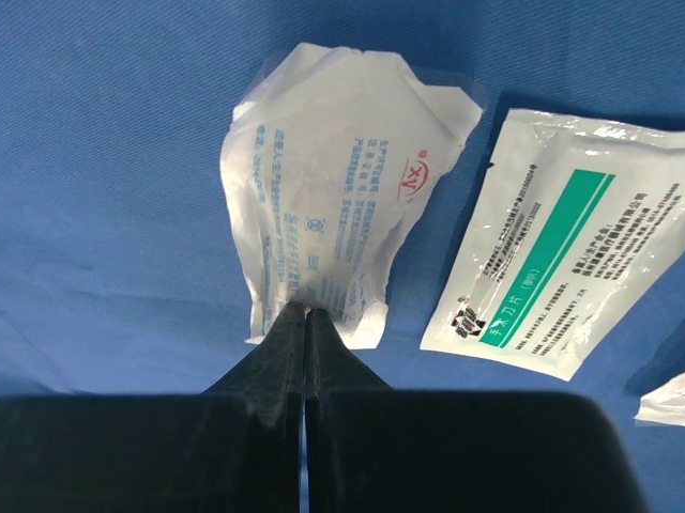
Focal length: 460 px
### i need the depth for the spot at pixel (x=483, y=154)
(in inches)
4.0

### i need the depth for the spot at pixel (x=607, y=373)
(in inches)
6.1

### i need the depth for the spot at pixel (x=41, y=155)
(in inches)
5.0

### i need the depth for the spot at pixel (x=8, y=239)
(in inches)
6.5

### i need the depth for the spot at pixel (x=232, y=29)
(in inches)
3.6

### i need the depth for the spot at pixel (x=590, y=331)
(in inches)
5.3

